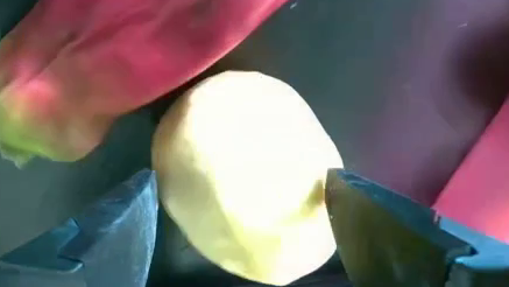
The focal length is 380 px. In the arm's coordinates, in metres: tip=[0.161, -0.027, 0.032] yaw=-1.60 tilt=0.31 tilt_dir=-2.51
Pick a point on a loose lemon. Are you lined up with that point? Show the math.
Loose lemon: at (244, 189)
Spot straight below the gripper: (248, 185)
Offset right in the picture ≈ -0.002 m
Offset up in the picture ≈ 0.002 m
Picture right, in the arm's axes = (cos(yaw), sin(yaw)) = (cos(-1.60), sin(-1.60)) = (-0.029, -1.000)
Picture up, in the arm's axes = (-sin(yaw), cos(yaw)) = (1.000, -0.029)
Move = offset right × picture right + offset up × picture up = -0.002 × (-0.029, -1.000) + 0.002 × (1.000, -0.029) = (0.002, 0.002) m
New position = tip + move = (0.161, -0.027) + (0.002, 0.002) = (0.163, -0.025) m
Distance to move = √(0.002² + 0.002²) = 0.003 m
Lined up (within 0.02 m)? 0.003 < 0.02, so yes
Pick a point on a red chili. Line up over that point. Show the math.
Red chili: at (172, 7)
Spot straight below the gripper: (248, 185)
Offset right in the picture ≈ -0.018 m
Offset up in the picture ≈ 0.050 m
Picture right, in the arm's axes = (cos(yaw), sin(yaw)) = (cos(-1.60), sin(-1.60)) = (-0.029, -1.000)
Picture up, in the arm's axes = (-sin(yaw), cos(yaw)) = (1.000, -0.029)
Move = offset right × picture right + offset up × picture up = -0.018 × (-0.029, -1.000) + 0.050 × (1.000, -0.029) = (0.051, 0.017) m
New position = tip + move = (0.161, -0.027) + (0.051, 0.017) = (0.212, -0.010) m
Distance to move = √(0.051² + 0.017²) = 0.054 m
Already lined up (within 0.02 m)? 0.054 ≥ 0.02, so no
